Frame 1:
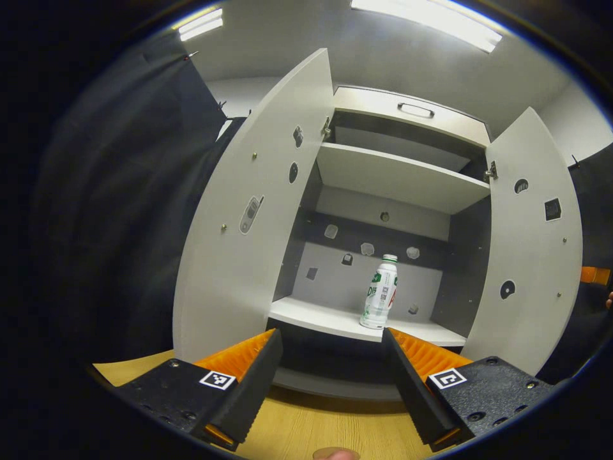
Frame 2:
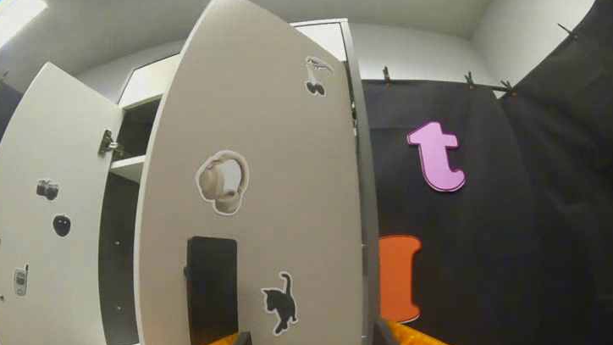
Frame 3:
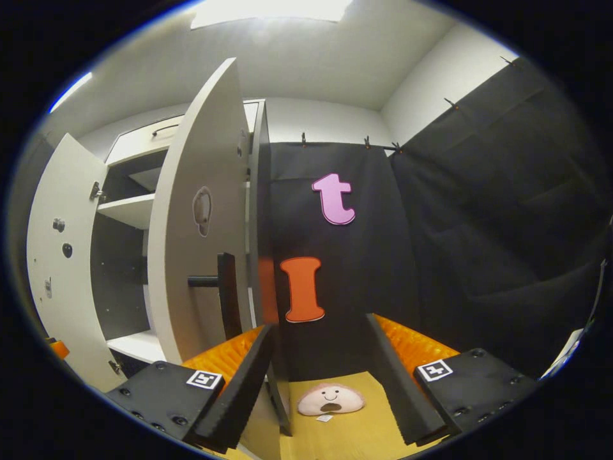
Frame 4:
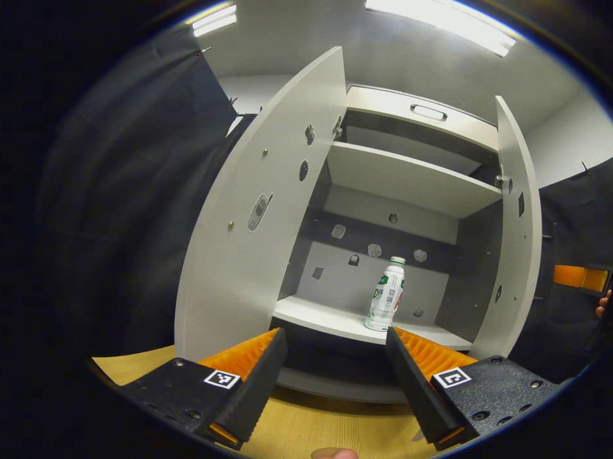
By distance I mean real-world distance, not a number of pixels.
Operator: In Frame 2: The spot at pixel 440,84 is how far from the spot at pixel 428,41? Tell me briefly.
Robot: Around 106.4 cm.
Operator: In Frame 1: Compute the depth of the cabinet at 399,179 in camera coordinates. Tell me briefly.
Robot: Looks like 51.0 cm.
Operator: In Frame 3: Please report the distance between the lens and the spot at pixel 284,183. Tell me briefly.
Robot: 94.0 cm or so.
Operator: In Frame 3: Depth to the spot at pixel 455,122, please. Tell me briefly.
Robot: About 60.6 cm.
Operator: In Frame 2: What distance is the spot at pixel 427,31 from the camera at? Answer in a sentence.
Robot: The camera is 175.5 cm from the spot at pixel 427,31.
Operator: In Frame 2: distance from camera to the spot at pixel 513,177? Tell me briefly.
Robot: Close to 76.8 cm.
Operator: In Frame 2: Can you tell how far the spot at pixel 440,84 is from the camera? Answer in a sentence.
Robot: Its depth is about 99.9 cm.
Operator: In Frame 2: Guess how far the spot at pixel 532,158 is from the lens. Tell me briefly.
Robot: Roughly 74.1 cm from the viewpoint.
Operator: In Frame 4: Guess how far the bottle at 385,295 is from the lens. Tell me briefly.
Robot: Looks like 40.3 cm.
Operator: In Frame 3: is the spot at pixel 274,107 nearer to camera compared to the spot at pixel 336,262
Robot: No.
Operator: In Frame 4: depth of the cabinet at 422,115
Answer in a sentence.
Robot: It's about 41.7 cm away.
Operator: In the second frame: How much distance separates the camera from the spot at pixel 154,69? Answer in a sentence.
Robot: I'd say 57.1 cm.
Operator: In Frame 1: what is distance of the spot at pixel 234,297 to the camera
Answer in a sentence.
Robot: The camera is 24.0 cm from the spot at pixel 234,297.
